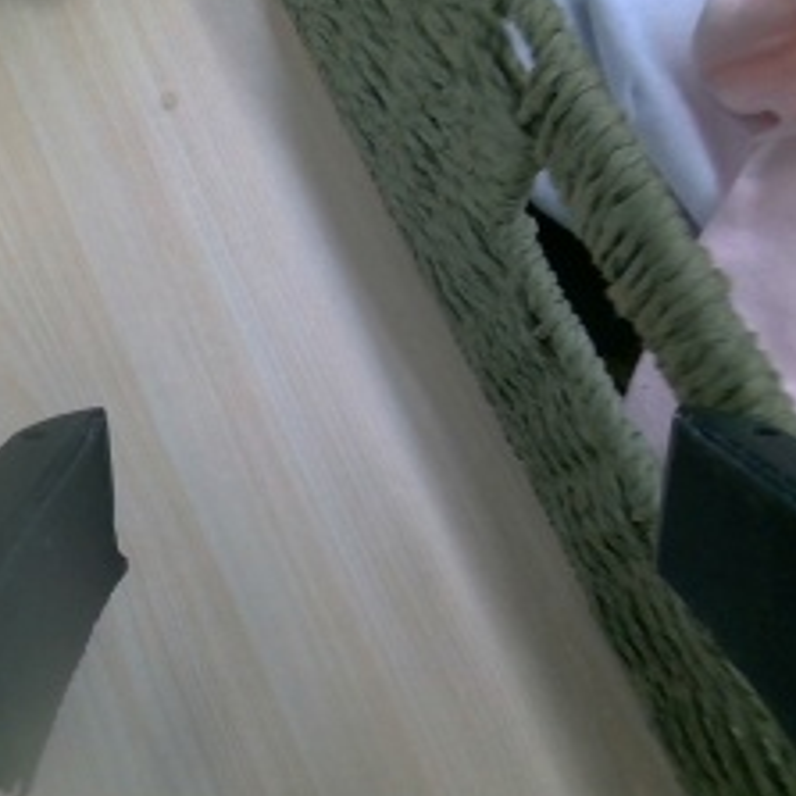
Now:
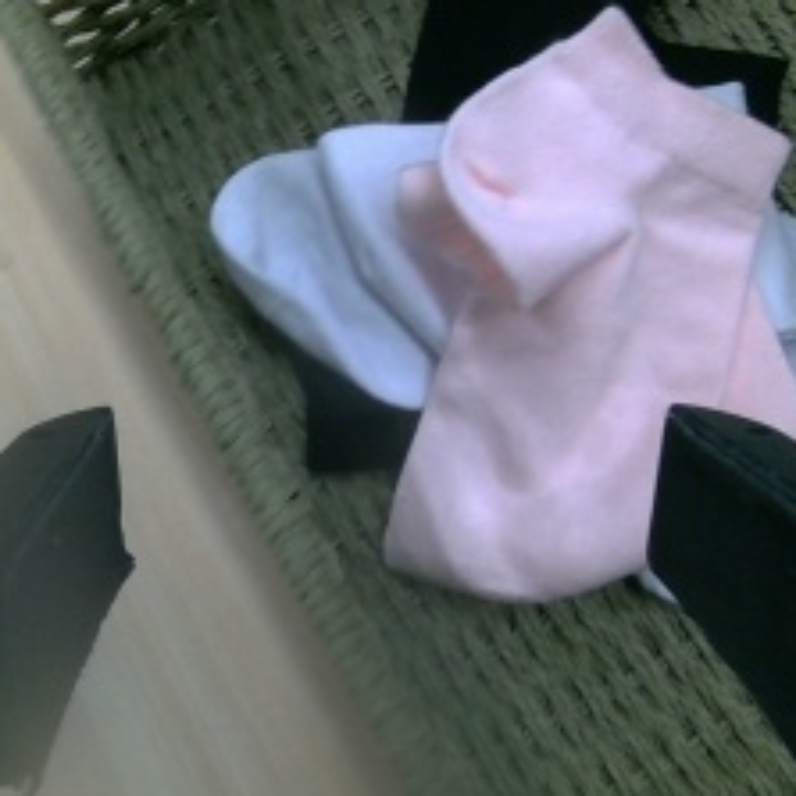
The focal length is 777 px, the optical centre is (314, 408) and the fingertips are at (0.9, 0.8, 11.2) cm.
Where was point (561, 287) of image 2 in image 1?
out of view
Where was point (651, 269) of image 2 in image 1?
out of view
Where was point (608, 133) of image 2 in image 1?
out of view
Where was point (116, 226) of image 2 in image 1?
out of view
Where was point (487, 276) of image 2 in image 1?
out of view
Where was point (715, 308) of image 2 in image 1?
out of view
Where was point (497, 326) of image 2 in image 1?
[789, 183]
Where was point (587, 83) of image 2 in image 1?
out of view
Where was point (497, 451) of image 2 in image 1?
[776, 333]
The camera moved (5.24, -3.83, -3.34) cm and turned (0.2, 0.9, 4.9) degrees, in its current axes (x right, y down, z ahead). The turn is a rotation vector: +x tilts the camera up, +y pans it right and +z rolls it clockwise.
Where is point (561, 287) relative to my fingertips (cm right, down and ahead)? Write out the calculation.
Match in image 1: out of view, so can't triangulate
Depth by eye ≈ 20.1 cm
Right of the camera = (x − centre x) × depth ÷ focal length = (561 − 314) × 20.1 ÷ 777 = 6.4 cm
Down from the camera = (y − centre y) × depth ÷ focal length = (287 − 408) × 20.1 ÷ 777 = -3.1 cm
Offset = (right, down, depth) − fingertips = (6.4, -3.1, 20.1) − (0.9, 0.8, 11.2) = (5.5, -3.9, 8.9) cm
Would closing now pinch that exact spot? no
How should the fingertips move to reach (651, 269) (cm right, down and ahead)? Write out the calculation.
Match in image 1: out of view, so can't triangulate
Depth by eye ≈ 20.8 cm
Right of the camera = (x − centre x) × depth ÷ focal length = (651 − 314) × 20.8 ÷ 777 = 9.0 cm
Down from the camera = (y − centre y) × depth ÷ focal length = (269 − 408) × 20.8 ÷ 777 = -3.7 cm
Offset = (right, down, depth) − fingertips = (9.0, -3.7, 20.8) − (0.9, 0.8, 11.2) = (8.1, -4.5, 9.6) cm
Would closing now pinch that exact spot? no
